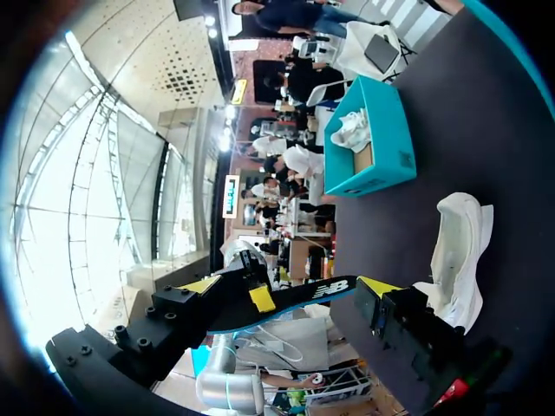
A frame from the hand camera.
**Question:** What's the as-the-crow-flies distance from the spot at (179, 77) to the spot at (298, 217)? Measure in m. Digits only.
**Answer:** 5.33

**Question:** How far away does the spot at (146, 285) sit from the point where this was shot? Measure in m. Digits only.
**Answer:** 3.52

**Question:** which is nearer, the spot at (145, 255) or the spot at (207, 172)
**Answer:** spot at (145, 255)

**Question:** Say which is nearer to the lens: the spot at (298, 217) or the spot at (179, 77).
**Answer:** spot at (298, 217)

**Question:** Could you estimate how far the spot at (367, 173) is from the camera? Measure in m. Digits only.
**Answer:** 0.40

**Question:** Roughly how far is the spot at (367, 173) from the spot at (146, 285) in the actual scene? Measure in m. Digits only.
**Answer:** 5.54

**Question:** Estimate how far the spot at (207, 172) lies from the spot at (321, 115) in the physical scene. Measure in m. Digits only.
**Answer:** 4.37

